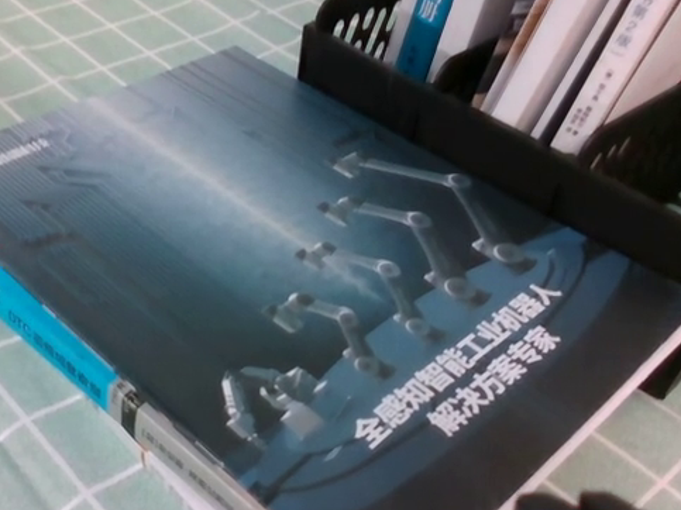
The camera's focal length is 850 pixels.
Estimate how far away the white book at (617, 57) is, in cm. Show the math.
True span: about 1.8 cm
Edge pixels: (604, 49), (635, 68)
Span in pixels = sqrt((635 - 604)^2 + (68 - 49)^2) = 36 px
Depth = focal length * true span / span in pixels = 850 * 1.8 / 36 = 42.5 cm
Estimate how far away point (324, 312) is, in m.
0.39
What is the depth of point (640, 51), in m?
0.41
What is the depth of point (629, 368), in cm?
37.6
